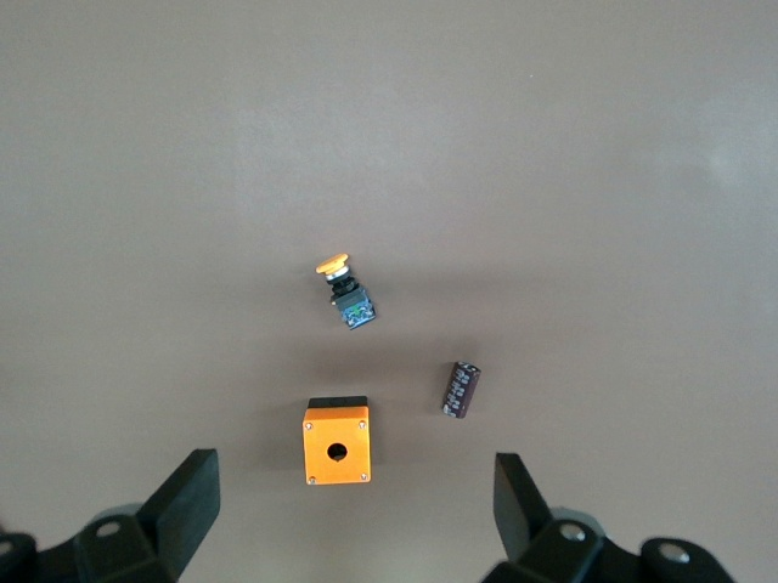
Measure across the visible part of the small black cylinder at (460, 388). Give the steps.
Real size ≈ 6.6 cm
Opposite edges: (452, 416), (468, 363)
Size in pixels = √((468 − 452)² + (416 − 363)²) = 55 px
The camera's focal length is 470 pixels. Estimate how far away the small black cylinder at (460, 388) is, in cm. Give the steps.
Depth = focal length × real size ÷ size in pixels = 470 × 6.6 ÷ 55 = 56.4 cm
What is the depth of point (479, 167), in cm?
52.9
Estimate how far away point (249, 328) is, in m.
0.549
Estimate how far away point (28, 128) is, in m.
0.493
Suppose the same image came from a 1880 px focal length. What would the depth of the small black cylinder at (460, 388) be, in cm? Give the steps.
Depth = focal length × real size ÷ size in pixels = 1880 × 6.6 ÷ 55 = 225.6 cm
